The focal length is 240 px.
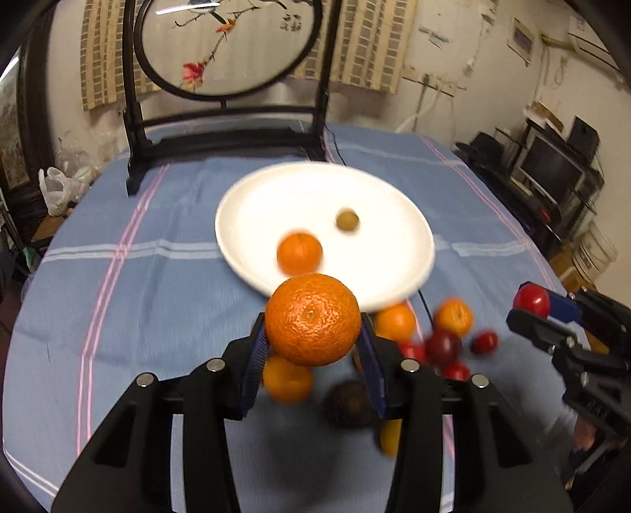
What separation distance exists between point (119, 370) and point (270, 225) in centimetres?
23.3

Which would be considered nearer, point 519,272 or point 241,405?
point 241,405

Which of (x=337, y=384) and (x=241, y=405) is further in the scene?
(x=337, y=384)

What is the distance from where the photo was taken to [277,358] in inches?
6.58

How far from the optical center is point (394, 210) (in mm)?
322

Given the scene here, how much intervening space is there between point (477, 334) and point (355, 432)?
0.176 meters

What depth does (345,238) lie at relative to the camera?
0.956 feet

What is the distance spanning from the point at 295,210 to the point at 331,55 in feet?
0.915

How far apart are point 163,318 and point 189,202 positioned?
18.2cm

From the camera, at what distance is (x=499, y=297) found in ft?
0.859

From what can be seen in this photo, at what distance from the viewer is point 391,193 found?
1.088 ft

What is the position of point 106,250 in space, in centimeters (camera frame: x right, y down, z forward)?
(-26.5, -1.2, 22.9)

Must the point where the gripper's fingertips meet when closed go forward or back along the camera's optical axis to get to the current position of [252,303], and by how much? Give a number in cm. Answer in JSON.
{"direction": "forward", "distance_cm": 9.1}

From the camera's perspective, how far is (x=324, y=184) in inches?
13.89

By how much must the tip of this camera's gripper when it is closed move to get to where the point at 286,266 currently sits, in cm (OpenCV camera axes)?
(-2.4, -2.9, 9.4)

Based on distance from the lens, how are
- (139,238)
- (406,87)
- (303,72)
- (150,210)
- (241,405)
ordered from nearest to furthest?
1. (241,405)
2. (139,238)
3. (150,210)
4. (303,72)
5. (406,87)

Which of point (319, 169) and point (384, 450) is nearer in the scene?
point (384, 450)

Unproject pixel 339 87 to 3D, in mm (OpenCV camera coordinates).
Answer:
(123, -778, 886)

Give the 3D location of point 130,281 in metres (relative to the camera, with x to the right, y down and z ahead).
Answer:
(-0.198, 0.024, 0.210)

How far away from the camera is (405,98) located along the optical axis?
937 mm

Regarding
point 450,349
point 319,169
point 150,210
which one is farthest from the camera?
point 319,169

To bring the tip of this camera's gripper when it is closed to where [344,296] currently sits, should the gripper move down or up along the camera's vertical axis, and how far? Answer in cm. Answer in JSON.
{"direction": "up", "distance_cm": 1.8}

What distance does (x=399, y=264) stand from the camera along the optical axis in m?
0.266

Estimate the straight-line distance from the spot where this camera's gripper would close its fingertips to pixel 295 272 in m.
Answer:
0.100

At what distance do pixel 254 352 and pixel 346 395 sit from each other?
0.339ft

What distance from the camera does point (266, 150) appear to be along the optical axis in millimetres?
445

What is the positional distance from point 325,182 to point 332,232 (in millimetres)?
102
